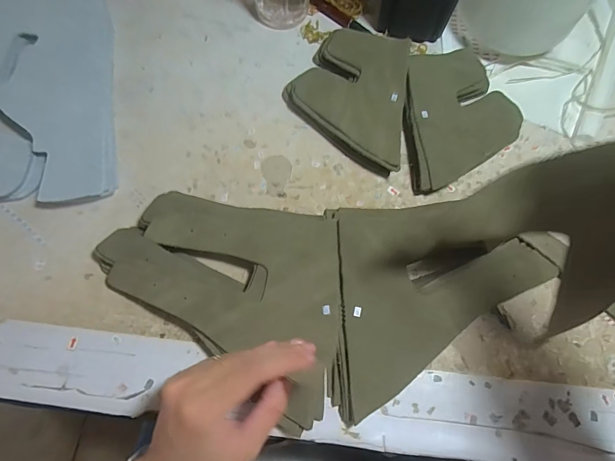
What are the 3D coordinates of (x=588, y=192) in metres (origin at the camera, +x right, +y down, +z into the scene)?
(0.159, -0.022, 0.218)

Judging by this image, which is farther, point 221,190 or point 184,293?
point 221,190

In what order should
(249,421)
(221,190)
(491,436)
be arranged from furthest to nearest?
1. (221,190)
2. (491,436)
3. (249,421)

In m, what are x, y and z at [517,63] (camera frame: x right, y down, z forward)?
(0.234, -0.186, 0.429)

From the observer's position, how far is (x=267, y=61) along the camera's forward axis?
0.42m

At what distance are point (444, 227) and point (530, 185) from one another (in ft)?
0.19

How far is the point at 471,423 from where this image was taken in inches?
11.72

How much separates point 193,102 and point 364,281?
9.89 inches

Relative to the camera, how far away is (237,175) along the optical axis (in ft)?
1.21

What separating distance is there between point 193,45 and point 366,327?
348 millimetres

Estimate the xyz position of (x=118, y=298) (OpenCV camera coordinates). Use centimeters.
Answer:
(-15.6, 5.7, 32.0)

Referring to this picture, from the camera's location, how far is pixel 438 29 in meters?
0.43

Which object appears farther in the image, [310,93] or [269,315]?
[310,93]

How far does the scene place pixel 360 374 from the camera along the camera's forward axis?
0.30 metres

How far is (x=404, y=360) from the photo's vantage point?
305mm

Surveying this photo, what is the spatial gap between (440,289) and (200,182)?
23.4cm

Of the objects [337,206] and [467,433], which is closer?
[467,433]

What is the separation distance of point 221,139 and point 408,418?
298mm

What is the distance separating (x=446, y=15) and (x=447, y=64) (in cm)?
5.6

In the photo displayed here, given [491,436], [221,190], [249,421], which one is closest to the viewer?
[249,421]

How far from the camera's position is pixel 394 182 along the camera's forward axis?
0.38 metres

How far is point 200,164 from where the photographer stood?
14.54 inches

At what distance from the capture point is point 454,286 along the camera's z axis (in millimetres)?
319
